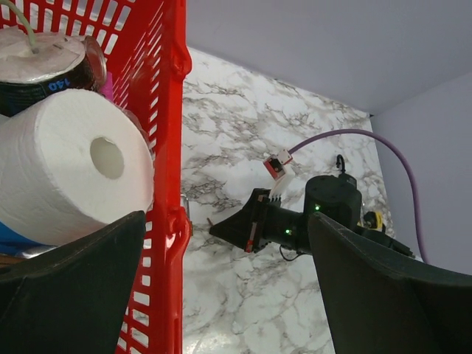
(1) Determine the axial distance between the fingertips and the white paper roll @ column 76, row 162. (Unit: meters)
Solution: 0.051 meters.
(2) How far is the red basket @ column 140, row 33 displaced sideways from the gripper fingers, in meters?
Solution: 0.118 meters left.
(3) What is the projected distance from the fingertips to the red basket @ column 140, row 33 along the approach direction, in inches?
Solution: 11.7 inches.
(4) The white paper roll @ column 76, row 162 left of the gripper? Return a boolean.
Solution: True
